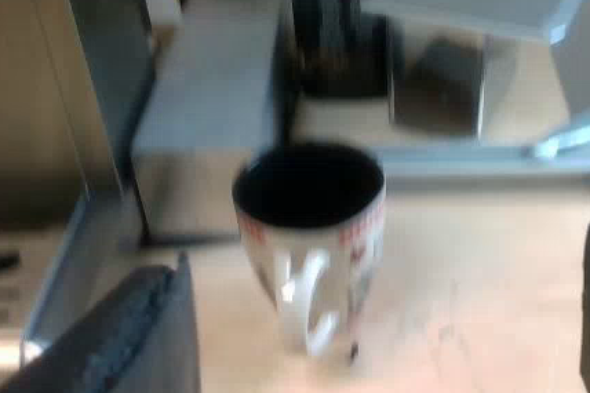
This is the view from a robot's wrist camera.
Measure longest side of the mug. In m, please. About 0.117m
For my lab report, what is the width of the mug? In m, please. About 0.072m
